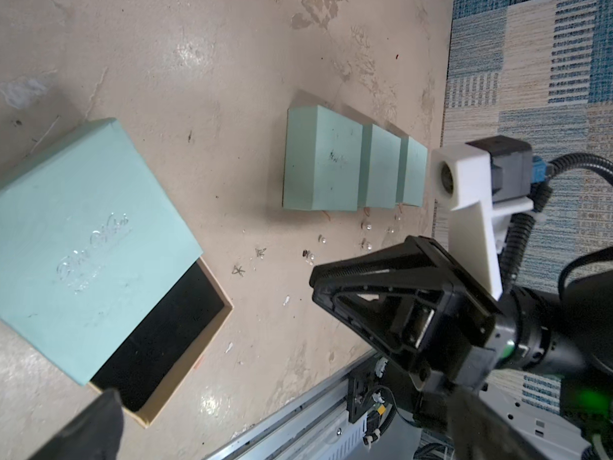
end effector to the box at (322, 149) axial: 23 cm
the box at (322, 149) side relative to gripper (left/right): right
